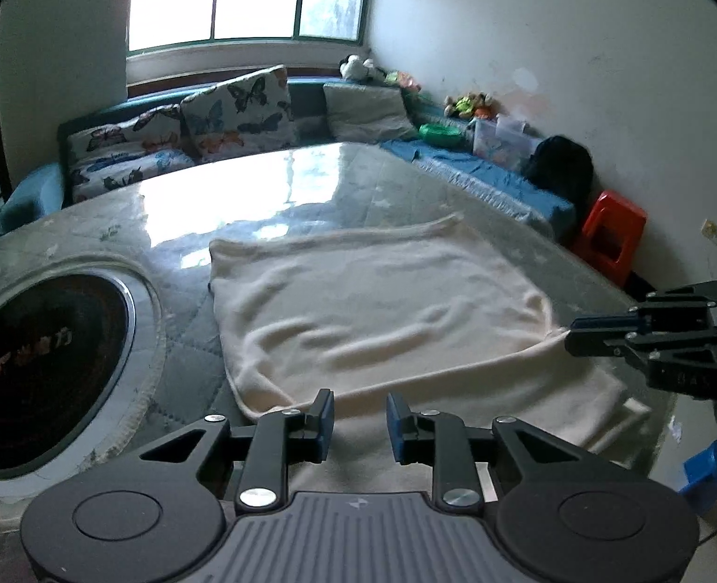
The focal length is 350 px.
Prompt: Point to the red stool. Not visible? Then just say "None".
Response: column 611, row 237

Prompt: the depth at the cream garment at column 382, row 306? Round it. Answer in a sentence. Not visible? Then just say "None".
Response: The camera is 11 in from the cream garment at column 382, row 306.

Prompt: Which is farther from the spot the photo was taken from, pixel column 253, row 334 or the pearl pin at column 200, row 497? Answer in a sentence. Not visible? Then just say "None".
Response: None

